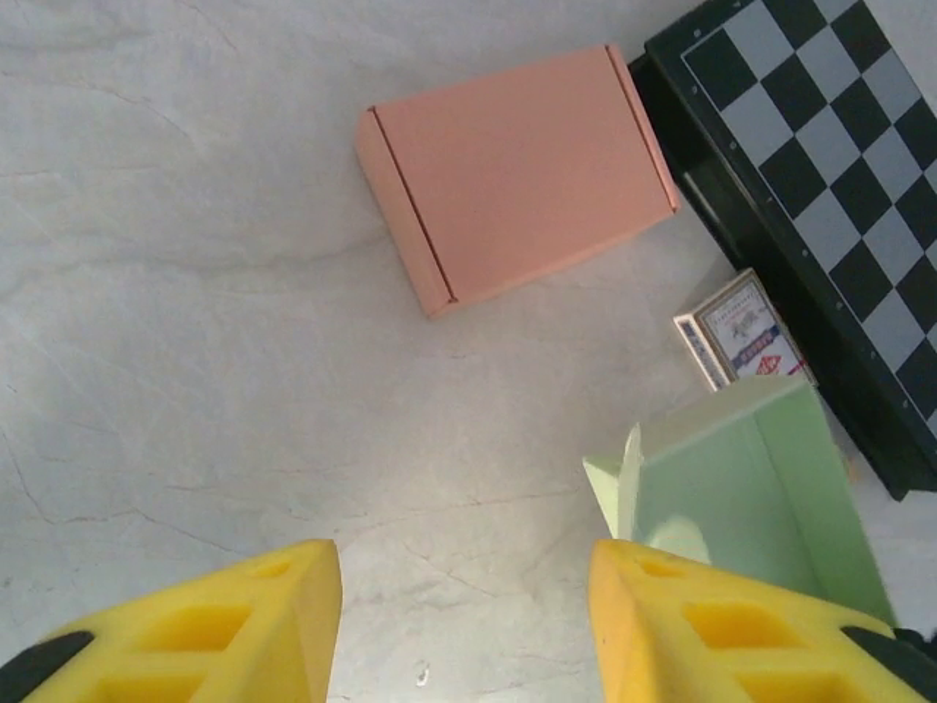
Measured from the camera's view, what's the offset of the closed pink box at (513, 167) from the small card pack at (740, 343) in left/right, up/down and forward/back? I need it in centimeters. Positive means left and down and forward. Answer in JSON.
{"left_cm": 14.6, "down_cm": -8.8, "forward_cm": -6.2}
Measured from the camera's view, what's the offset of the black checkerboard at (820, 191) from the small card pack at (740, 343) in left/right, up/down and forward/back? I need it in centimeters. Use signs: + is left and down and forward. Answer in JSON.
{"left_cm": -5.2, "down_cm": -9.5, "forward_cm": 0.3}
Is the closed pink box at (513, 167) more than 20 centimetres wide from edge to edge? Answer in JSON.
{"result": false}
